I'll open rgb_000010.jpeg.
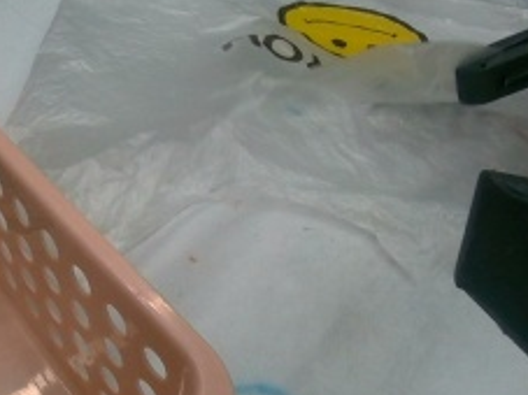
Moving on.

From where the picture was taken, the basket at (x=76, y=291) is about 13.2 centimeters away.
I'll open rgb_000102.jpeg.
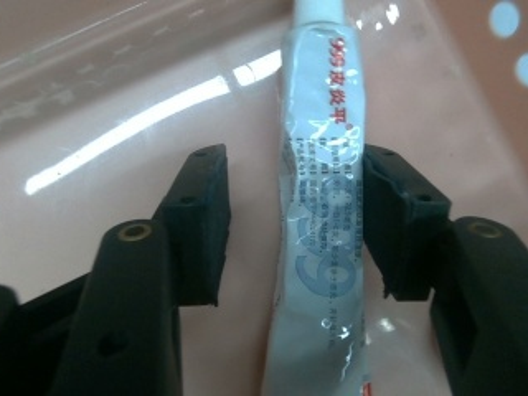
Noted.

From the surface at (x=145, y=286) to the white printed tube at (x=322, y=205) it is 4.6 centimeters.
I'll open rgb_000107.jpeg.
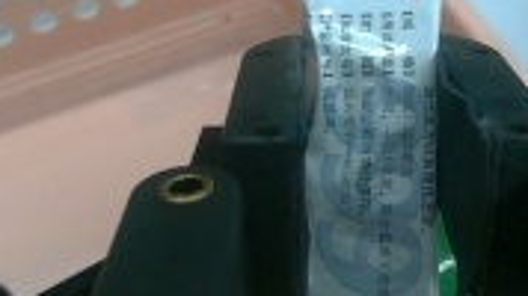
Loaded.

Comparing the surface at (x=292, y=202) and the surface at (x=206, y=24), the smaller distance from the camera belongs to the surface at (x=292, y=202).
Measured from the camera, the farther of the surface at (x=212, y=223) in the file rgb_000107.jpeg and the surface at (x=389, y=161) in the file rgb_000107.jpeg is the surface at (x=389, y=161) in the file rgb_000107.jpeg.
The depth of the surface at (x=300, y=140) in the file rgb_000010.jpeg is 29.9 centimeters.
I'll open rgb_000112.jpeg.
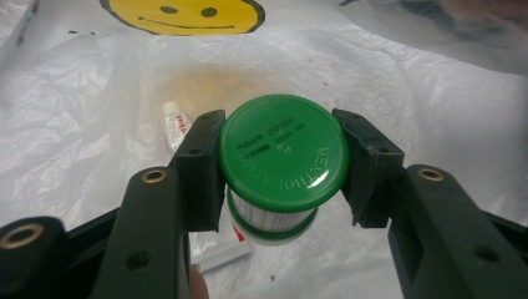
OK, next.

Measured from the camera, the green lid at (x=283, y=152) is 7.5 centimeters away.
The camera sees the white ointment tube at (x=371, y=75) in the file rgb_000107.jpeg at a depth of 9.0 centimeters.
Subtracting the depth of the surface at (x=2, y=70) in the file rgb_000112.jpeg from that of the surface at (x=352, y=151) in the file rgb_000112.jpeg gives -15.8 centimeters.
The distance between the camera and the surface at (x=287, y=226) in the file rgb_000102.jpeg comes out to 8.9 centimeters.
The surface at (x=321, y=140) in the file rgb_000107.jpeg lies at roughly 9.6 centimeters from the camera.
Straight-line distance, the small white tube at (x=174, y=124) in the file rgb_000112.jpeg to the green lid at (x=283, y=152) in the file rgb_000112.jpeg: 14.7 centimeters.
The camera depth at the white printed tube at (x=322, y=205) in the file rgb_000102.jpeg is 8.8 centimeters.
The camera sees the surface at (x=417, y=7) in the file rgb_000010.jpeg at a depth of 46.8 centimeters.
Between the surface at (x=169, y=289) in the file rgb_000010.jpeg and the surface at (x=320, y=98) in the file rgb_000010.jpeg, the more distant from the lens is the surface at (x=320, y=98) in the file rgb_000010.jpeg.
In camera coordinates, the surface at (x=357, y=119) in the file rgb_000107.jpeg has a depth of 9.3 centimeters.
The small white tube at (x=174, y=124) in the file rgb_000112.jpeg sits 20.2 centimeters from the camera.
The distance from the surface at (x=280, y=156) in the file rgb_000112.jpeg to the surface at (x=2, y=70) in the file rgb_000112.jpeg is 29.2 centimeters.
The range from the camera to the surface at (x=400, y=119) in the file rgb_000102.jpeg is 11.1 centimeters.
